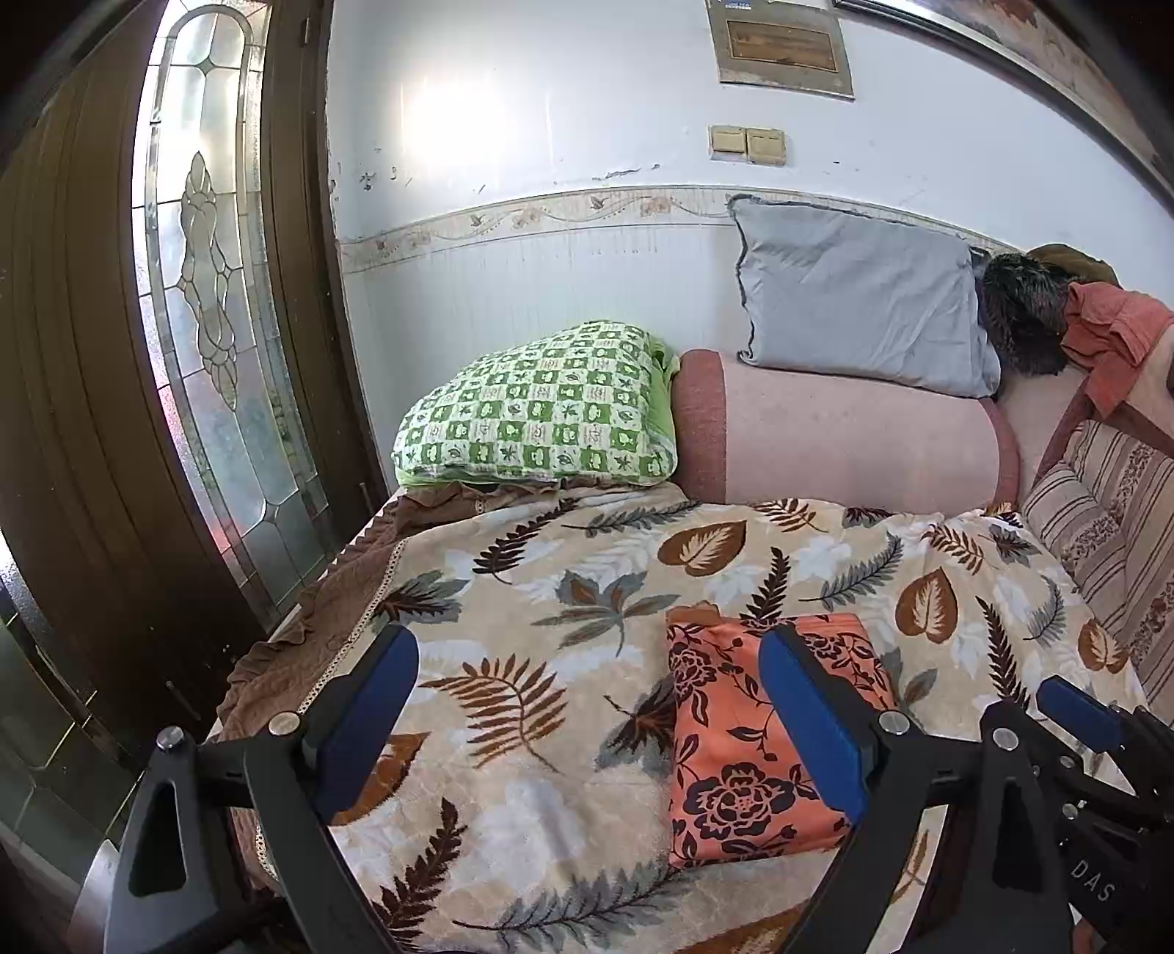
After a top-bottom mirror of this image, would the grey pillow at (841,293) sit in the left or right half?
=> Right
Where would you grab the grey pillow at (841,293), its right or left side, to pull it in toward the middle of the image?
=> Left
